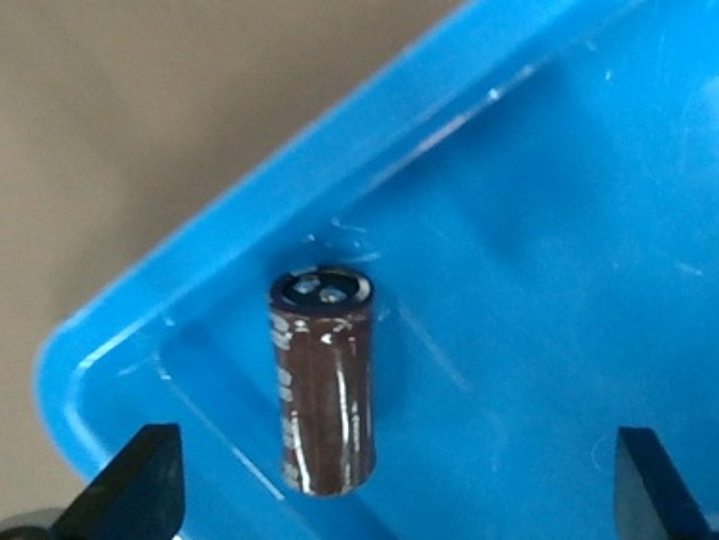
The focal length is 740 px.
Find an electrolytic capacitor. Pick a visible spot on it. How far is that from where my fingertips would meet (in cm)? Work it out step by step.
Where the fingertips would meet: pixel (399, 467), depth: about 16.4 cm
Electrolytic capacitor: pixel (326, 383), depth: about 20.3 cm
Forward = object depth - fingertip depth = 20.3 - 16.4 = 3.9 cm
Right of the fingertips: about -2.2 cm
Down from the fingertips: about -0.9 cm
Total distance = sqrt(forward^2 + right^2 + down^2) = sqrt(3.9^2 + (-2.2)^2 + (-0.9)^2) = 4.6 cm
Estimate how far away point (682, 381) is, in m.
0.214
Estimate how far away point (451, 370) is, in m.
0.224
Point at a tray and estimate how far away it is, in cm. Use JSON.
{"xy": [496, 50], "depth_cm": 15.6}
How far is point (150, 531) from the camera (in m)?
0.135
